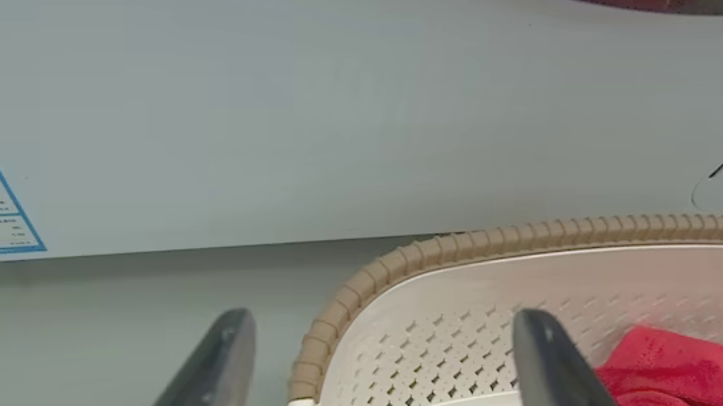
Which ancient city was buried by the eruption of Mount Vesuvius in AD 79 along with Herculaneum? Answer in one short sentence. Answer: The city of Pompeii was buried along with Herculaneum.
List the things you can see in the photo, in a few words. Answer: White basket with tan rim, red cloth, white panel, blue-and-white label, gripper fingers
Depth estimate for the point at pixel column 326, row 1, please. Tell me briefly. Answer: About 9.4 inches from the camera.
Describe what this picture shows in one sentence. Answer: A white basket with a tan rim and a red cloth inside sits in front of a plain whitish panel, with two dark gripper fingers at the bottom edge.
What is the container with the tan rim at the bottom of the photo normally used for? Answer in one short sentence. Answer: A basket like this is normally used for holding laundry or other household items.
